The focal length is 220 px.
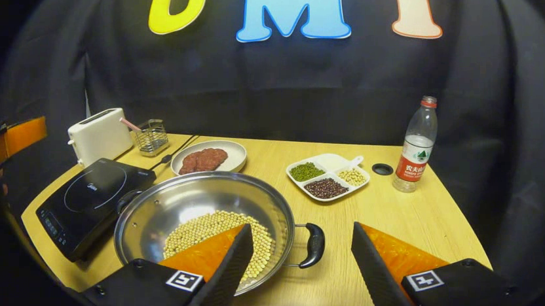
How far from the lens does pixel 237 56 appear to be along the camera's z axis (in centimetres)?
62.1

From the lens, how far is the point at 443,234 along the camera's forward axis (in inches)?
10.13

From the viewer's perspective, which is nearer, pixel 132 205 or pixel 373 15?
pixel 132 205

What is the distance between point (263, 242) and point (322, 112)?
498 mm

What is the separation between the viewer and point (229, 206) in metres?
0.372

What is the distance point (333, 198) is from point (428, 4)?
72.2 centimetres

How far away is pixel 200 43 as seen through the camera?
2.034 feet

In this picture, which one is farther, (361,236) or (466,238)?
(466,238)

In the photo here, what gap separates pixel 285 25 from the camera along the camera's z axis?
1.736 ft

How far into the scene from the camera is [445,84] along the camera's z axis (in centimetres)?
46.9

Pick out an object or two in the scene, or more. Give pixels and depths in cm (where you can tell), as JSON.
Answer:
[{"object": "small wire basket", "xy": [150, 138]}, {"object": "water bottle", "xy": [416, 145]}, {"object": "black induction cooktop", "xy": [86, 197]}, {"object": "white toaster", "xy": [98, 142]}, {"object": "black cap", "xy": [382, 169], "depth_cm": 48.8}, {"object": "steel pot", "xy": [190, 206], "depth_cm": 36.2}]

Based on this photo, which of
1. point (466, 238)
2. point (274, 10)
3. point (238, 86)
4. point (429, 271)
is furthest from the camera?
point (238, 86)

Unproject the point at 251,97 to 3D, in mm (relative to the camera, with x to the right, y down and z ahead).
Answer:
(-75, -210, 684)

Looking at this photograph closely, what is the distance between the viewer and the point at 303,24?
1.689 ft

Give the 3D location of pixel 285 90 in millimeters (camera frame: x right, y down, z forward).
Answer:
(39, -226, 642)

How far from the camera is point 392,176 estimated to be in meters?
0.457

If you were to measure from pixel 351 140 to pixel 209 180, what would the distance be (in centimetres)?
48.5

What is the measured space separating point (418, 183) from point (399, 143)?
25.9 centimetres
